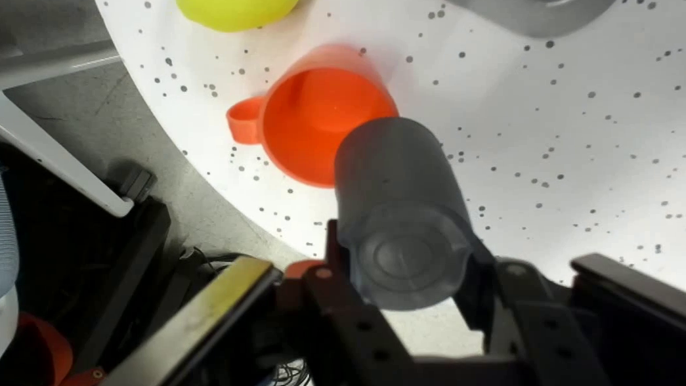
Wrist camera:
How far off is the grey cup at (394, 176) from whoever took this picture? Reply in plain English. Maybe 15.3 cm.
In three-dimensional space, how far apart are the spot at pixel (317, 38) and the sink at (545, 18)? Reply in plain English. Around 9.5 cm, point to point.
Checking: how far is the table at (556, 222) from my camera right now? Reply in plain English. Around 26.2 cm.
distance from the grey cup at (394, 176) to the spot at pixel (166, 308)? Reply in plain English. Around 84.3 cm, point to point.
